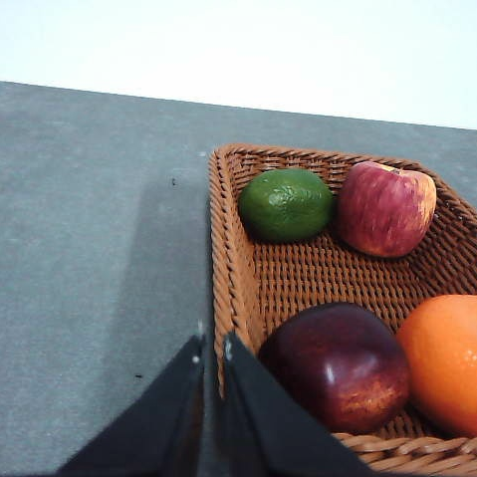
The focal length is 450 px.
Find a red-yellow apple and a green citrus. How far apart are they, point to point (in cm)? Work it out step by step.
Red-yellow apple: pixel (383, 207), depth ≈ 32.9 cm
Green citrus: pixel (287, 203), depth ≈ 33.7 cm
Gap in the image plane ≈ 6.9 cm
Depth gap = 33.7 - 32.9 = 0.8 cm
Distance = √(gap in the image plane² + depth gap²) = √(6.9² + 0.8²) = 6.9 cm
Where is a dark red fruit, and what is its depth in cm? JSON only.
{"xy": [336, 364], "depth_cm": 19.2}
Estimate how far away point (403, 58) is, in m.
0.683
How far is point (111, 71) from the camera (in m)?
0.685
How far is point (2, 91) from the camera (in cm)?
66.1
